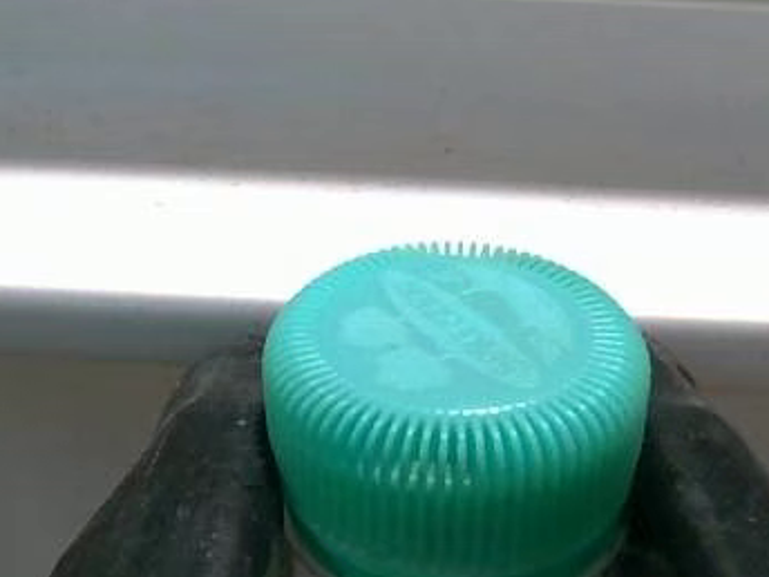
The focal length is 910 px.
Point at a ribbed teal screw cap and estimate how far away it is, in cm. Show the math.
Position in the image: (457, 390)
Edges: (269, 431), (640, 431)
Span in the image = 640 - 269 = 371 px
Actual span: about 2.9 cm
Depth = focal length * actual span / span in the image = 910 * 2.9 / 371 = 7.1 cm
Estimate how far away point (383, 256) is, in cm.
8.4
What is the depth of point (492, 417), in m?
0.07
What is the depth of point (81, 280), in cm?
10.9
